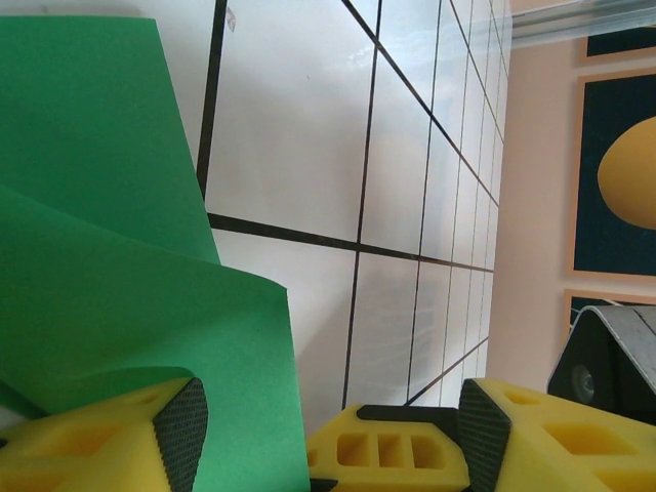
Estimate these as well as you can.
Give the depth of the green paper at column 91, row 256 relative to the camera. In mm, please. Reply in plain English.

From the lens, the green paper at column 91, row 256 is about 75 mm away.

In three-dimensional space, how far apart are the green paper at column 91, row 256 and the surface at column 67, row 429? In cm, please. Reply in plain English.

The green paper at column 91, row 256 and the surface at column 67, row 429 sit about 3 cm from each other.

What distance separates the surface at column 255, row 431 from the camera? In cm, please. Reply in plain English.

The surface at column 255, row 431 is at a depth of 10 cm.

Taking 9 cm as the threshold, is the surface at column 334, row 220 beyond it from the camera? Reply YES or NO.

YES

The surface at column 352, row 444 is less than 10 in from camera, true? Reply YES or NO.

YES

